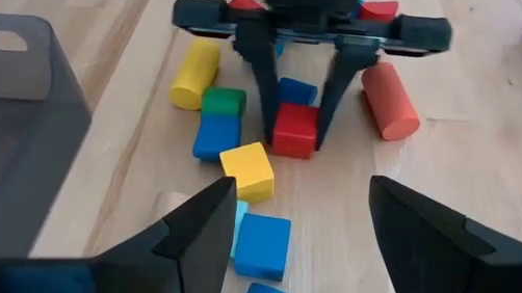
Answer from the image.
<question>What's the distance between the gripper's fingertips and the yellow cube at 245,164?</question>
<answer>The distance separating the yellow cube at 245,164 from the fingertips is 11.7 centimetres.</answer>
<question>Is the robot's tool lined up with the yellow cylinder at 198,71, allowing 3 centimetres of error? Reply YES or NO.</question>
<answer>NO.</answer>
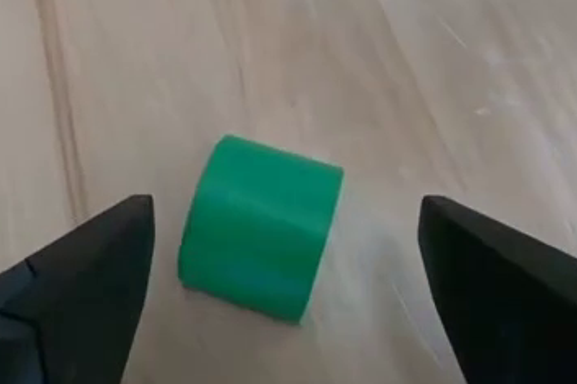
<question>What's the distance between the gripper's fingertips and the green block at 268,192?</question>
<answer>The distance separating the green block at 268,192 from the fingertips is 0.8 centimetres.</answer>
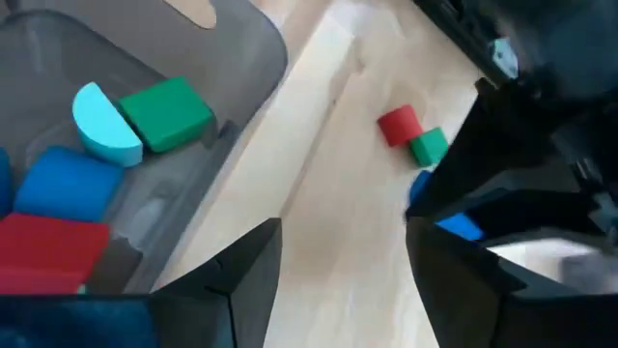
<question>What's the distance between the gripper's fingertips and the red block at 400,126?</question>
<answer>The distance separating the red block at 400,126 from the fingertips is 18.9 centimetres.</answer>
